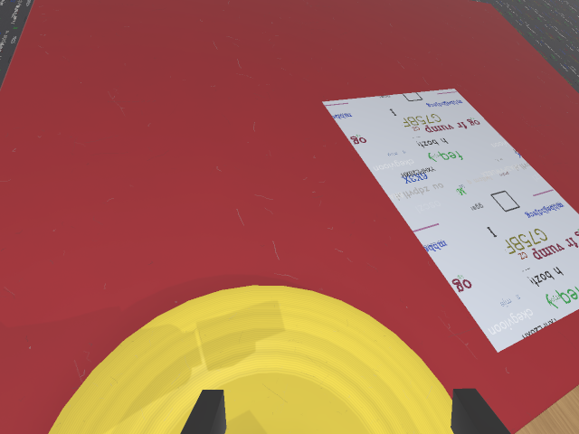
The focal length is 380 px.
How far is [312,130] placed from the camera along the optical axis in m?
0.394

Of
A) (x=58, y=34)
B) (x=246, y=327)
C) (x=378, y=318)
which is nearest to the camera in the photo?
(x=246, y=327)

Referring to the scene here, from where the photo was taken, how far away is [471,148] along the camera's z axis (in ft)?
1.436

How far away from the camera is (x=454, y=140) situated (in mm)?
440

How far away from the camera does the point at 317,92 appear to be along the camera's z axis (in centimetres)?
43.7

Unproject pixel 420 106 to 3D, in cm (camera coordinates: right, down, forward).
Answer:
(16.1, -13.7, 46.8)

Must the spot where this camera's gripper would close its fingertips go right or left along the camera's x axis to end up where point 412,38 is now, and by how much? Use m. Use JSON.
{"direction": "right", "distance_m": 0.170}

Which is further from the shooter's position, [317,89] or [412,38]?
[412,38]

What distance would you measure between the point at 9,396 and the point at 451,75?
1.915 ft

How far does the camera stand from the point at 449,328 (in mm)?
289

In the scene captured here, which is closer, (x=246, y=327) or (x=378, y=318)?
(x=246, y=327)

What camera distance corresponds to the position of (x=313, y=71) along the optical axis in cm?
46.1

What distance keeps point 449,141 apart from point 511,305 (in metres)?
0.201

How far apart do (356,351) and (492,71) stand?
20.37 inches

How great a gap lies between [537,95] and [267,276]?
1.709ft

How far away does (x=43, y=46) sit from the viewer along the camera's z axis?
37.9 centimetres

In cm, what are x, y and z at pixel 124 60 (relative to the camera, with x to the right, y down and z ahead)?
(-17.1, -16.3, 39.4)

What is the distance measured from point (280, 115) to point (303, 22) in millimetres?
216

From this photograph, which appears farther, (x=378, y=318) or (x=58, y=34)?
(x=58, y=34)

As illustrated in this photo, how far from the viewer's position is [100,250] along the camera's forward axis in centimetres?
26.4

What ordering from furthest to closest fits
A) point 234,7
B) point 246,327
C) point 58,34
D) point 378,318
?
point 234,7 > point 58,34 > point 378,318 > point 246,327

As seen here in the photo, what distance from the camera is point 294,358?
0.242m

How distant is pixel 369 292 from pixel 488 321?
9.9cm

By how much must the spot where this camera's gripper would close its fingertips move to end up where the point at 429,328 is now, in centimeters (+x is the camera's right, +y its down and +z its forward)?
(8.7, 1.1, 14.1)

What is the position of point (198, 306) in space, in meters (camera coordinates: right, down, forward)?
(-0.055, 0.055, 0.231)

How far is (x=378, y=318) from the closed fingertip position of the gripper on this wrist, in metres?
0.144
